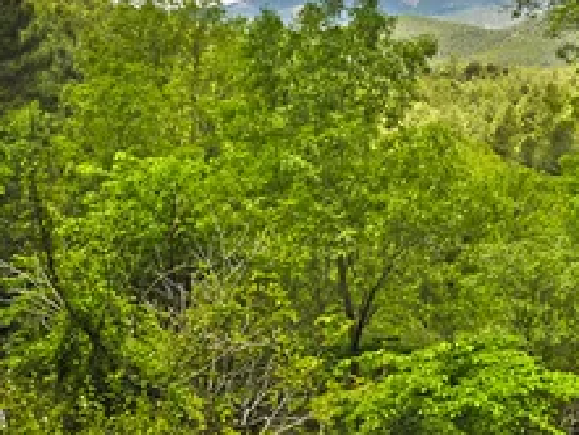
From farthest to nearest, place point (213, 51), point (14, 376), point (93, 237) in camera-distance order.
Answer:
point (213, 51) → point (93, 237) → point (14, 376)

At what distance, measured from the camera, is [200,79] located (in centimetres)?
3234

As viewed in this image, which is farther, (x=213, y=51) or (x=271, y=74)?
(x=213, y=51)

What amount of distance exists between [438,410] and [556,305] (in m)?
9.56

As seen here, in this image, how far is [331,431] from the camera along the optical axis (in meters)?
16.8

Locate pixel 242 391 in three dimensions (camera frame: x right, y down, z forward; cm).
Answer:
(-63, 241, 1417)

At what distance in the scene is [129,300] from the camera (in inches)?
570

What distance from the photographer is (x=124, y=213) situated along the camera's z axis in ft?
58.1

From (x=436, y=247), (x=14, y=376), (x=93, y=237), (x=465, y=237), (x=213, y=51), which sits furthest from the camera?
(x=213, y=51)

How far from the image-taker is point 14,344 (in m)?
16.0

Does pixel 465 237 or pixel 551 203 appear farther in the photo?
pixel 551 203

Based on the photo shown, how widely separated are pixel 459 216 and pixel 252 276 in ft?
26.2

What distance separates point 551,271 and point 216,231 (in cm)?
956

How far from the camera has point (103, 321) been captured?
13699 millimetres

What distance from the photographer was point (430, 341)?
68.0ft

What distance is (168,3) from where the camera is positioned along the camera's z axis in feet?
114

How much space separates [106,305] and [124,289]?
2407 mm

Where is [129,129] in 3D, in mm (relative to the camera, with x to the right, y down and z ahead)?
(-4561, -2560, 28893)

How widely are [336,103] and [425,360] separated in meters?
7.02

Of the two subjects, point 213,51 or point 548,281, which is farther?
point 213,51

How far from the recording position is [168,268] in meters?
17.7

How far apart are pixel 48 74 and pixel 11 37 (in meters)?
6.85

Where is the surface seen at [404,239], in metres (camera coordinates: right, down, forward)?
(2.33, 0.44, 19.83)
